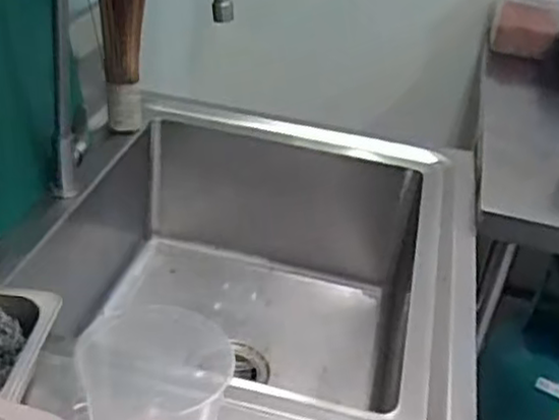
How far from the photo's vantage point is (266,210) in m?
1.23

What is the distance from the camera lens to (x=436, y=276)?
0.81m

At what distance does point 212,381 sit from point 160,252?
56.7 cm

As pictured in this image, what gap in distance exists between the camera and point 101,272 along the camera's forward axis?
115.0cm

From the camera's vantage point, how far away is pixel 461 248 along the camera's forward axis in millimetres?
884

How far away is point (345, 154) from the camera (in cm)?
117.0

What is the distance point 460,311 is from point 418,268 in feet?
0.26

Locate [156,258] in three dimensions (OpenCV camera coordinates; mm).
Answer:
(-201, 79, 1204)

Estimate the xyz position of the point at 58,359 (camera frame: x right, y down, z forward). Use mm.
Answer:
(-202, 137, 670)

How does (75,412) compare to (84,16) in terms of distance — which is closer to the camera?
(75,412)

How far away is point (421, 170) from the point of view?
3.452 feet

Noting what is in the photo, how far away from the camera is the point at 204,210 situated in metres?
1.22

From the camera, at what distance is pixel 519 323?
55.74 inches

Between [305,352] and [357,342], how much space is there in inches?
3.13

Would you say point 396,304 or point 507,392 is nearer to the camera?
point 396,304

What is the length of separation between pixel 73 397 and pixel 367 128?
3.497ft

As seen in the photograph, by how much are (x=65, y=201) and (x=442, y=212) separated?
464 mm

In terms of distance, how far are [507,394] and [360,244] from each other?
0.47 meters

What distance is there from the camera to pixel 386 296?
3.737ft

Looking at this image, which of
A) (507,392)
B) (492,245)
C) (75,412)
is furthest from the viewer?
(507,392)

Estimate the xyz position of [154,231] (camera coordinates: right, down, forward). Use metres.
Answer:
(-0.204, 0.035, 1.214)

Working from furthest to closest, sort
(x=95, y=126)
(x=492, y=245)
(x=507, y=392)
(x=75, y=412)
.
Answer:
(x=507, y=392), (x=95, y=126), (x=492, y=245), (x=75, y=412)

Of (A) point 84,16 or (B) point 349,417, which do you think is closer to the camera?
(B) point 349,417
